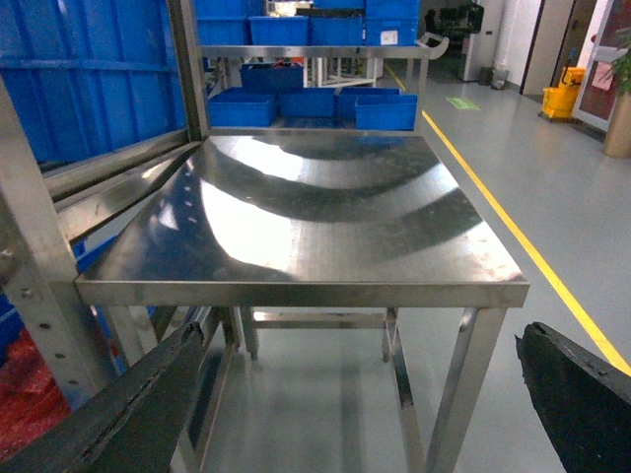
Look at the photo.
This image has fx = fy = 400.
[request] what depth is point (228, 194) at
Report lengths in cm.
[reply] It's about 69.5 cm away.
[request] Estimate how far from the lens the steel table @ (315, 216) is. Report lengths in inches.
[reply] I'd estimate 24.5 in.
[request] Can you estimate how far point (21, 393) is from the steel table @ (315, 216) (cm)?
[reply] Around 69.1 cm.
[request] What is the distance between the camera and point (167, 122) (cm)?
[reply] Looks like 95.8 cm.
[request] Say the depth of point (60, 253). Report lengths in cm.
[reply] Point (60, 253) sits about 44.5 cm away.
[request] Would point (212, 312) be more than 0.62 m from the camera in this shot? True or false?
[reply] true
